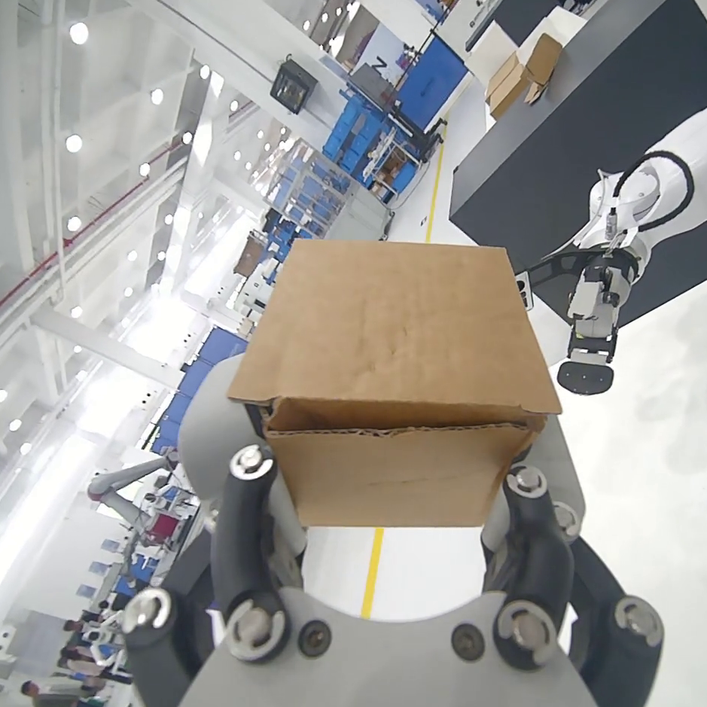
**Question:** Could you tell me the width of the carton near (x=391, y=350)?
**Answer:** 9 cm

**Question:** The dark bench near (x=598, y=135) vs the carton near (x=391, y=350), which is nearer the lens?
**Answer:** the carton

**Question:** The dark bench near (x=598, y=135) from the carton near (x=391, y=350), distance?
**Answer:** 115 cm

